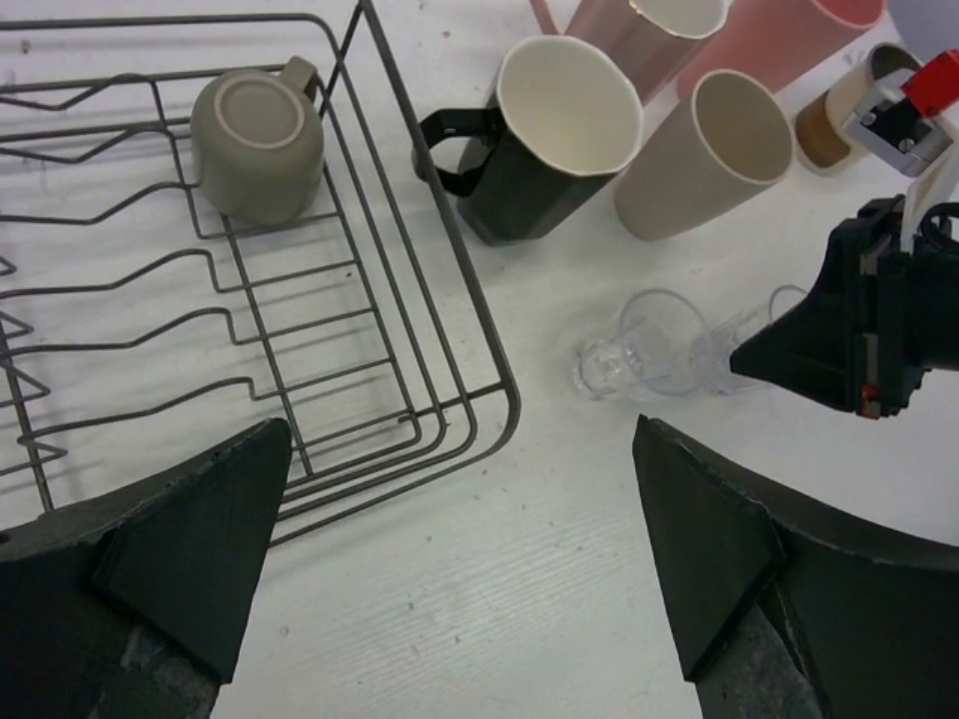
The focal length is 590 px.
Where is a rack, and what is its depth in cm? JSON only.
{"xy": [165, 325], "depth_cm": 30.8}
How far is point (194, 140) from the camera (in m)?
0.274
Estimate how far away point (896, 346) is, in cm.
26.8
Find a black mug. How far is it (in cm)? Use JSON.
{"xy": [558, 131], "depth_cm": 31.3}
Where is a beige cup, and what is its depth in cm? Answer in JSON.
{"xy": [675, 176], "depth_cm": 36.0}
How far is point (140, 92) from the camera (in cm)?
33.4
